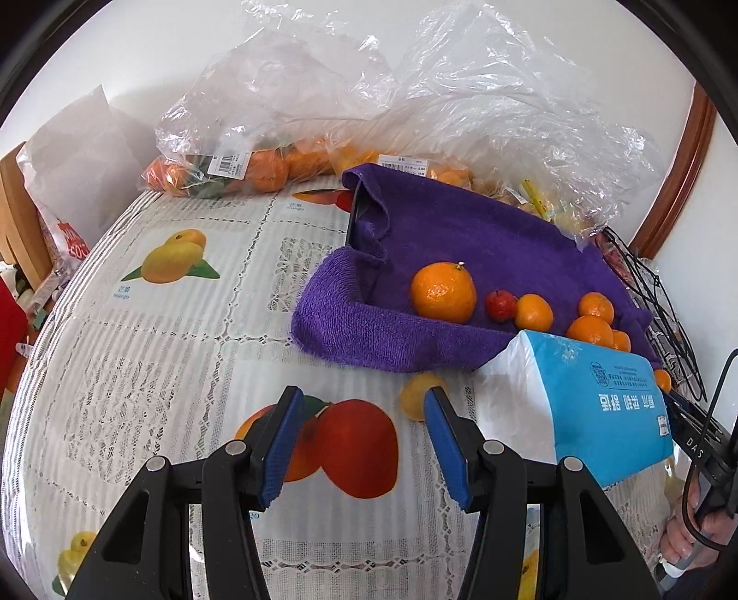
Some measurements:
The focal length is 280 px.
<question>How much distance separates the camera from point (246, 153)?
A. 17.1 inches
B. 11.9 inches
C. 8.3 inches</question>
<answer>C</answer>
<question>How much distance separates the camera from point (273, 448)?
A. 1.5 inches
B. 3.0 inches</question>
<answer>B</answer>
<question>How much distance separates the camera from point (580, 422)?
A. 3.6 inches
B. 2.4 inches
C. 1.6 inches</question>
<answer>A</answer>
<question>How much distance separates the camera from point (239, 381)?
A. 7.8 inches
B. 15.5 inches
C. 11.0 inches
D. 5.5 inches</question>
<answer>D</answer>
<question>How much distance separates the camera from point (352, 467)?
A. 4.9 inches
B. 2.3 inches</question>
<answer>A</answer>
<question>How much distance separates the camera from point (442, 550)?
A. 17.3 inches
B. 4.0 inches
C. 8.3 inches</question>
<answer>B</answer>
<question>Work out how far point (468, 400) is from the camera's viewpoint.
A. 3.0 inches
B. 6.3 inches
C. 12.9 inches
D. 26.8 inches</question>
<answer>B</answer>
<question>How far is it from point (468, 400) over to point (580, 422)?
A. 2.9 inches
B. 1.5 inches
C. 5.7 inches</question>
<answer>A</answer>
